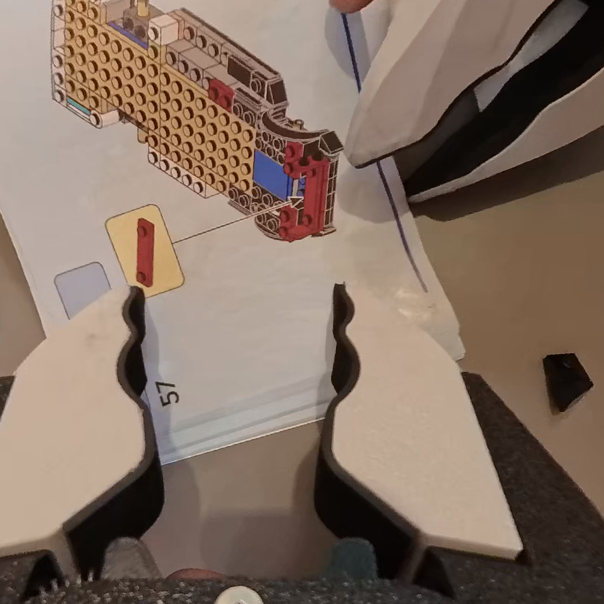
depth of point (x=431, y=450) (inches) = 3
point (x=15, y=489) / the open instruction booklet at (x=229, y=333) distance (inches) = 3
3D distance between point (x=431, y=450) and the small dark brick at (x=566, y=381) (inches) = 3
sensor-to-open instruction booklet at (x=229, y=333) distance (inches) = 6
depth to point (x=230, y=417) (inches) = 5
